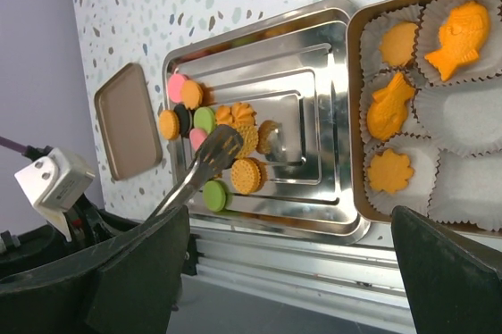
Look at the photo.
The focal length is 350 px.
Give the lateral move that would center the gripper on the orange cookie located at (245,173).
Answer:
6.2 cm to the left
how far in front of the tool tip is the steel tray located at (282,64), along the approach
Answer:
28.4 cm
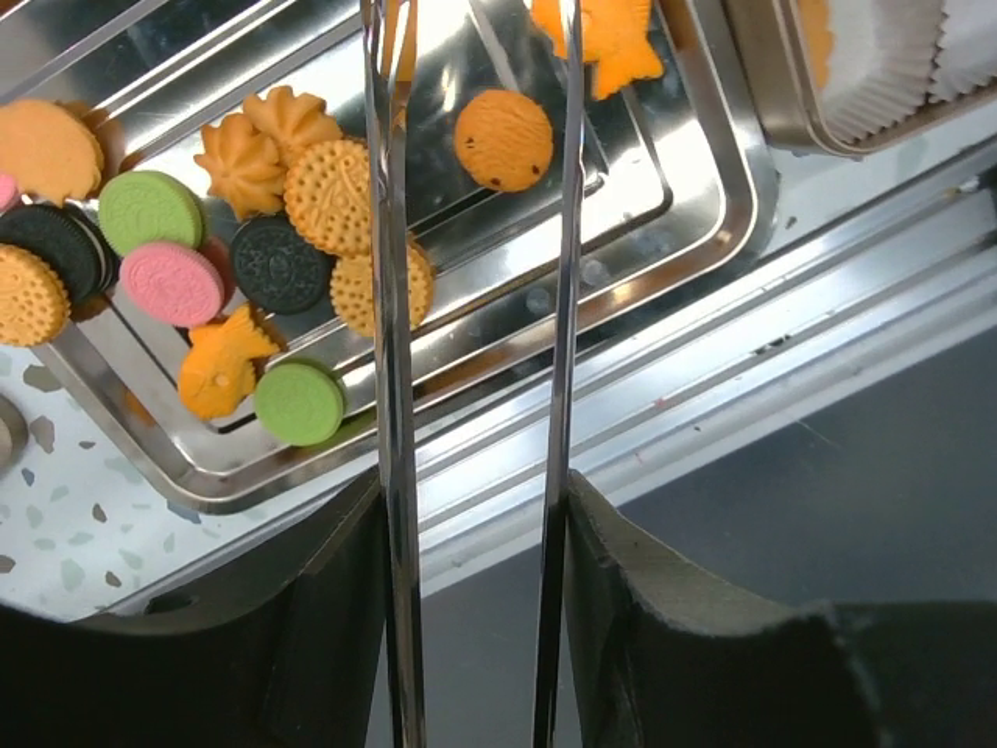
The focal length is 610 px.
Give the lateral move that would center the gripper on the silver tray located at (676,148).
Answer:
8.5 cm to the right
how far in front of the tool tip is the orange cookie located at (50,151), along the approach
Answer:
16.1 cm
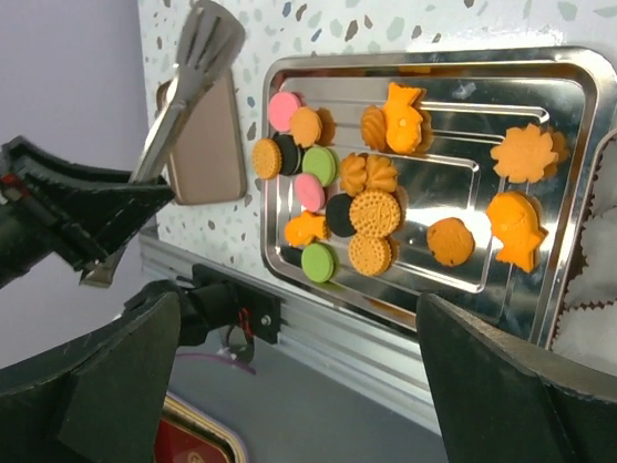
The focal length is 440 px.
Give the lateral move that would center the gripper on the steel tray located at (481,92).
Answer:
14.4 cm to the right
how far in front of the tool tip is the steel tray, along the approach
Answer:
23.6 cm
